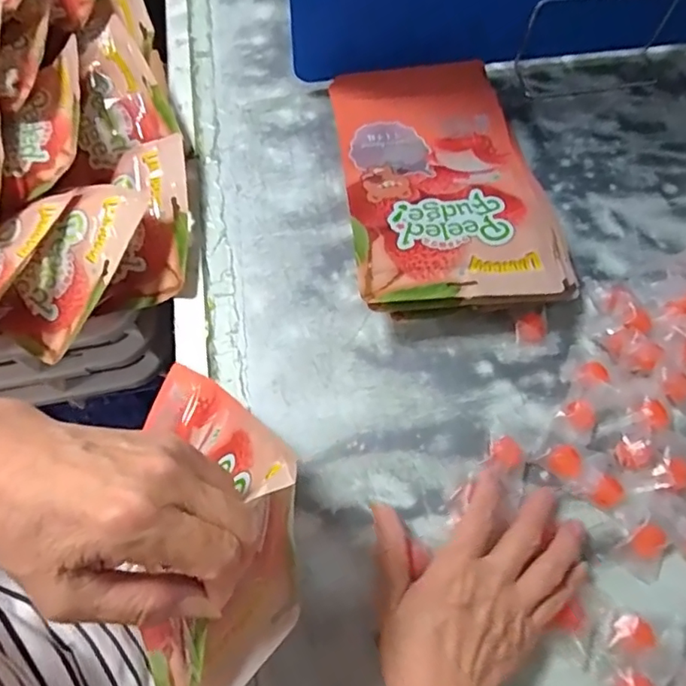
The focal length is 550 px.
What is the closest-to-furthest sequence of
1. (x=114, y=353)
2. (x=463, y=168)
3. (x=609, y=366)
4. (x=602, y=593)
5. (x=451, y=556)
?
(x=451, y=556), (x=602, y=593), (x=609, y=366), (x=463, y=168), (x=114, y=353)

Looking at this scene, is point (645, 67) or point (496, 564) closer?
point (496, 564)

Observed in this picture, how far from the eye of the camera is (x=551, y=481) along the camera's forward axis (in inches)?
15.62

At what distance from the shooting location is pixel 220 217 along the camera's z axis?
492 millimetres

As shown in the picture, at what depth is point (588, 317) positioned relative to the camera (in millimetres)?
456

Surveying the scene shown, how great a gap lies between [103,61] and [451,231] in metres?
0.39

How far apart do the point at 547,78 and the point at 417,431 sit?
0.41 metres

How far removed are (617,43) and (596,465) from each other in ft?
1.49

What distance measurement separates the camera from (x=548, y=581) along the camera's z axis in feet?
1.11

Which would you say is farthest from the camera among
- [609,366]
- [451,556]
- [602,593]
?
[609,366]

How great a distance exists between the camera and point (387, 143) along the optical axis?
50.6 centimetres

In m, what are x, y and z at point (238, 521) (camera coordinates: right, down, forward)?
(-0.045, 0.077, 0.236)

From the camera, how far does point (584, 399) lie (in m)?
0.42

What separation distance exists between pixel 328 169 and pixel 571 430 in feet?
1.03

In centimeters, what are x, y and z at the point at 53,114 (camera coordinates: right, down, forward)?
(-27.0, -21.3, 51.3)

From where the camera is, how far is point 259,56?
583mm

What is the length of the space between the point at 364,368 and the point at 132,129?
32.9 centimetres

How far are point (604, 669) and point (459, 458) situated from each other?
0.517ft

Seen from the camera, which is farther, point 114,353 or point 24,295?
point 114,353

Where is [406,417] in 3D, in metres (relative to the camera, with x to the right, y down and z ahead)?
(0.048, 0.057, 0.419)

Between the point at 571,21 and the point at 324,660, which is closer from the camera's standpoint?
the point at 324,660

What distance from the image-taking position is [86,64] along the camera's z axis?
1.805 ft

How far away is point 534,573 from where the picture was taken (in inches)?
13.41
